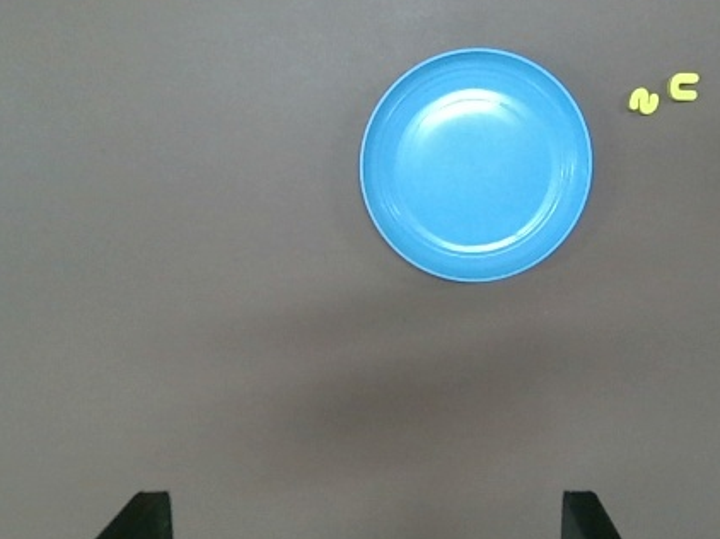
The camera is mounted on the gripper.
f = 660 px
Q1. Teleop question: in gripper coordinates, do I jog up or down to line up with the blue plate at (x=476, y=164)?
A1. Up.

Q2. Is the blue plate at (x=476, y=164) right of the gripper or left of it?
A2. Right.

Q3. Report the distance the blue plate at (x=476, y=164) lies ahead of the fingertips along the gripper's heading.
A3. 42.8 centimetres.

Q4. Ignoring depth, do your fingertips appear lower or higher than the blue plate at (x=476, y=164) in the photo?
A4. Lower.

